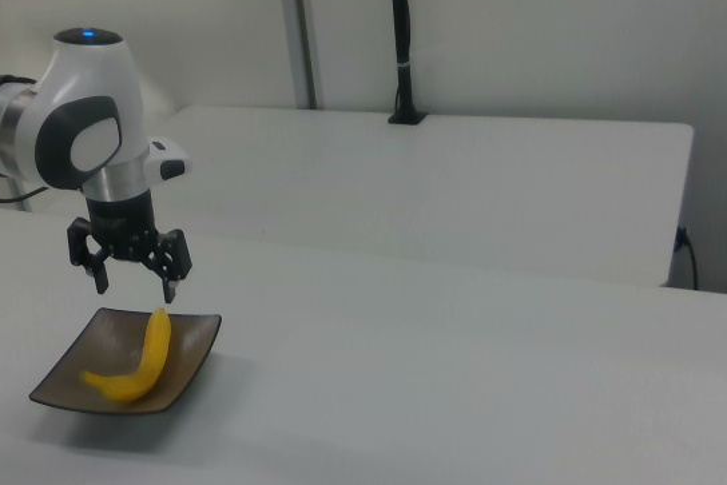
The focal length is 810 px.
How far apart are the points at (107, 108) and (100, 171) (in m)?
0.09
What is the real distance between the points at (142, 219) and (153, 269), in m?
0.07
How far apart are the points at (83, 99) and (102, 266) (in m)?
0.29
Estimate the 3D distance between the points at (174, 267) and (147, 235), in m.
0.05
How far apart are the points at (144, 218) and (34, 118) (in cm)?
21.1
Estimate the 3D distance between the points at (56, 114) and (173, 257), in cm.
25.6
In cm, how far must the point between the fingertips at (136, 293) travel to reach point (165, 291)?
5.1
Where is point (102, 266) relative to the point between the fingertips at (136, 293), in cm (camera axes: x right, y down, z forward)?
-4.3, -3.4, -1.0
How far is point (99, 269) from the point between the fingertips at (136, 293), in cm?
5.7
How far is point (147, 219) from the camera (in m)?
0.96
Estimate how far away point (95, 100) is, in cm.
81.1
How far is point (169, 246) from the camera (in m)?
0.97
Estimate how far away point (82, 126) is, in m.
0.79
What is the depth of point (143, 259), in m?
0.99
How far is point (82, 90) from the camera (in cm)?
80.3
